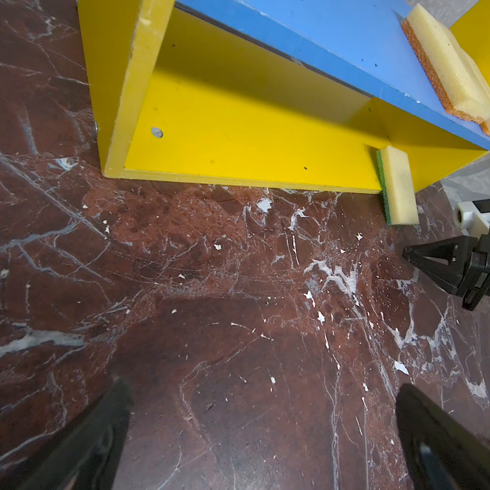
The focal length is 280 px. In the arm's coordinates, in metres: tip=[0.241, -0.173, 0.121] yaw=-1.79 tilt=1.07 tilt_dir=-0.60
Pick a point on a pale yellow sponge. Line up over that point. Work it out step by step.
Pale yellow sponge: pixel (395, 176)
Where the gripper would land: (159, 402)
Offset right in the picture ≈ 0.306 m
Offset up in the picture ≈ 0.291 m
Picture right, in the arm's axes = (cos(yaw), sin(yaw)) = (cos(-1.79), sin(-1.79)) = (-0.217, -0.976)
Picture up, in the arm's axes = (-sin(yaw), cos(yaw)) = (0.976, -0.217)
Move = offset right × picture right + offset up × picture up = 0.306 × (-0.217, -0.976) + 0.291 × (0.976, -0.217) = (0.218, -0.362) m
New position = tip + move = (0.241, -0.173) + (0.218, -0.362) = (0.459, -0.535) m
Length of the move = √(0.218² + (-0.362)²) = 0.423 m
Lined up to begin with (within 0.02 m)? 0.423 ≥ 0.02, so no
